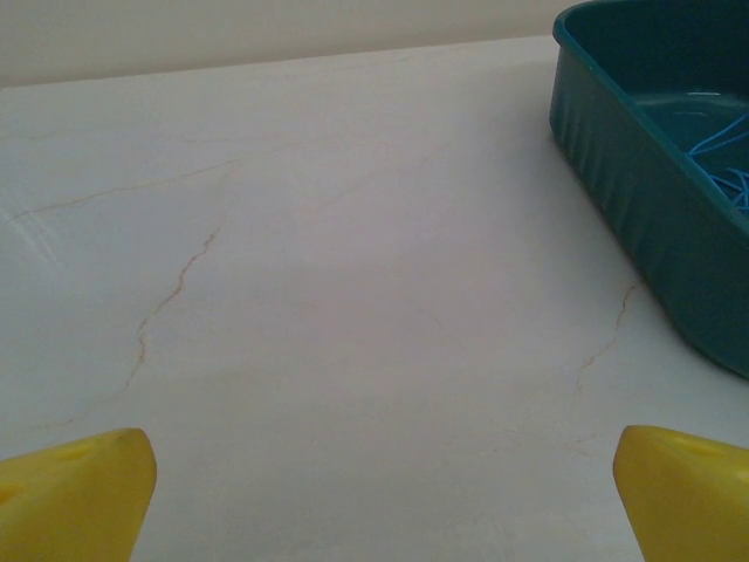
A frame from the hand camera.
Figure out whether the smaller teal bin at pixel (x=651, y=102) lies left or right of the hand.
right

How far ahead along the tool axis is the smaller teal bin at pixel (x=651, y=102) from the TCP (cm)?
26.0 cm

